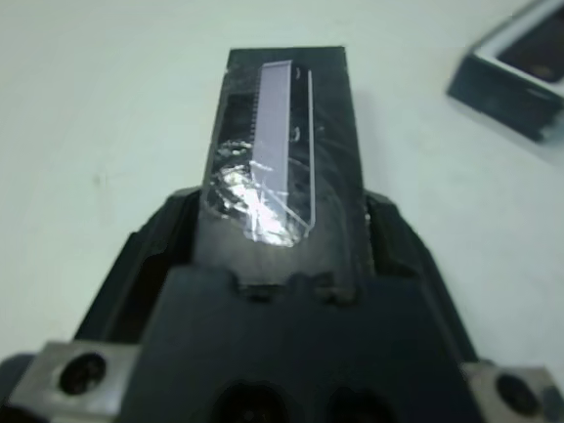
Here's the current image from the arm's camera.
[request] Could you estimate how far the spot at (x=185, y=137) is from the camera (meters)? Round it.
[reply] approximately 0.16 m
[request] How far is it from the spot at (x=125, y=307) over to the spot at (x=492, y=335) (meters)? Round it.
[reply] approximately 0.11 m
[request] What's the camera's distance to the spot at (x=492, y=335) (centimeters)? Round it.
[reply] approximately 9 cm
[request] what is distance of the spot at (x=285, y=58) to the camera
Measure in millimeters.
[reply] approximately 121 mm
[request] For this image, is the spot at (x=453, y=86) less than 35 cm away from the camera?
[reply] yes
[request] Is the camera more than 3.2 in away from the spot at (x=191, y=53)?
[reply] yes
